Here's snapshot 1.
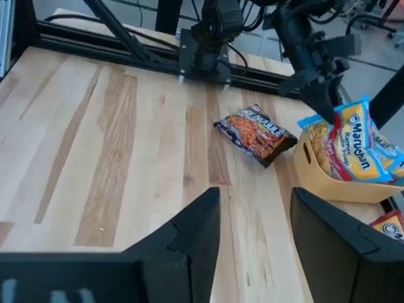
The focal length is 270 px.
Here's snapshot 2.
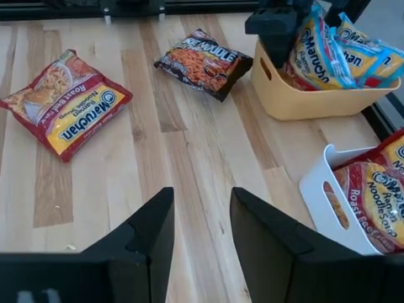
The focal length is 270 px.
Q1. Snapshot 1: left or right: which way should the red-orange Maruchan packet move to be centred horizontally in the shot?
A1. left

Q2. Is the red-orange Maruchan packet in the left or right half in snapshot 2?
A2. left

